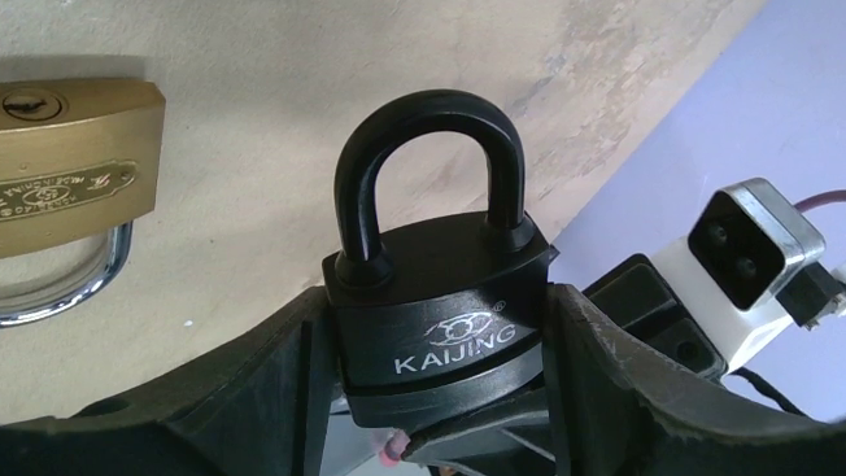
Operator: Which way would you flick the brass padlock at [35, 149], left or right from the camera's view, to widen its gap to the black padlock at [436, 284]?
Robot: Left.
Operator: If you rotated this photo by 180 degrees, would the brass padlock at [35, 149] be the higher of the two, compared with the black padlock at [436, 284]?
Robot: No.
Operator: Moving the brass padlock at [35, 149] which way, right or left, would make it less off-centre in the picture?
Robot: Right.
